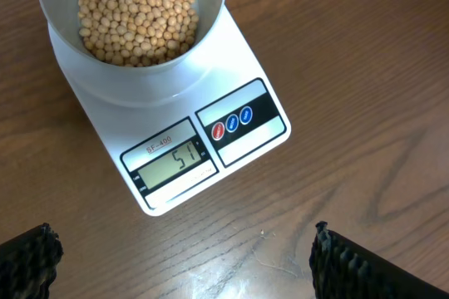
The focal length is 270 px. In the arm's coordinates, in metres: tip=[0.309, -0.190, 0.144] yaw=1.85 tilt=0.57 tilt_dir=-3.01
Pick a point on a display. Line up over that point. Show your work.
Display: at (182, 157)
Spot straight below the gripper: (171, 207)
Offset right in the image ≈ 0.009 m
Offset up in the image ≈ 0.042 m
Image right, in the arm's axes = (cos(yaw), sin(yaw)) = (cos(1.85), sin(1.85)) = (-0.276, 0.961)
Image up, in the arm's axes = (-sin(yaw), cos(yaw)) = (-0.961, -0.276)
Move = offset right × image right + offset up × image up = 0.009 × (-0.276, 0.961) + 0.042 × (-0.961, -0.276) = (-0.043, -0.003) m
Goal = tip + move = (0.309, -0.190) + (-0.043, -0.003) = (0.266, -0.193) m
Distance to move = √((-0.043)² + (-0.003)²) = 0.043 m
Lined up already (within 0.02 m)? 0.043 ≥ 0.02, so no
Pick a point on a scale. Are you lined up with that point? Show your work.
Scale: at (184, 129)
Spot straight below the gripper: (171, 207)
Offset right in the image ≈ 0.010 m
Offset up in the image ≈ 0.066 m
Image right, in the arm's axes = (cos(yaw), sin(yaw)) = (cos(1.85), sin(1.85)) = (-0.276, 0.961)
Image up, in the arm's axes = (-sin(yaw), cos(yaw)) = (-0.961, -0.276)
Move = offset right × image right + offset up × image up = 0.010 × (-0.276, 0.961) + 0.066 × (-0.961, -0.276) = (-0.066, -0.009) m
Goal = tip + move = (0.309, -0.190) + (-0.066, -0.009) = (0.243, -0.199) m
Distance to move = √((-0.066)² + (-0.009)²) = 0.067 m
Lined up (within 0.02 m)? 0.067 ≥ 0.02, so no
